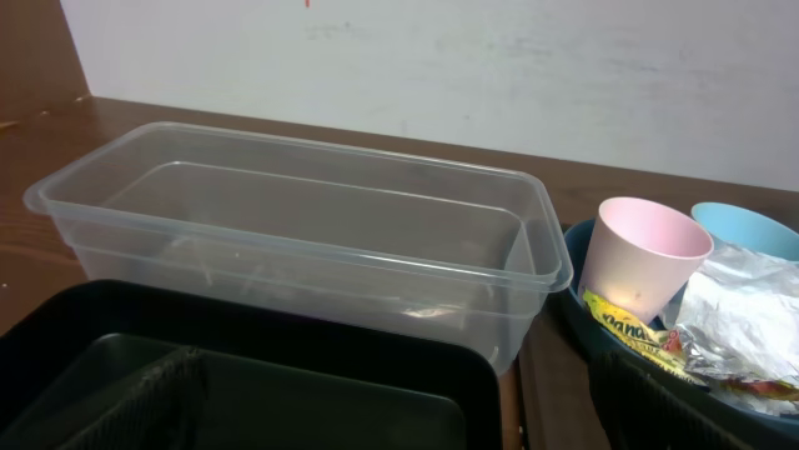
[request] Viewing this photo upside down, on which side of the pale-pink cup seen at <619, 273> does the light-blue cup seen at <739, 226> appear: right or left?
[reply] left
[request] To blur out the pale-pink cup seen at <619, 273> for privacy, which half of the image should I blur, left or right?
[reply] right
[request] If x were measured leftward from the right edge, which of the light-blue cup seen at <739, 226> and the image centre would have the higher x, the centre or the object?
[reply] the centre
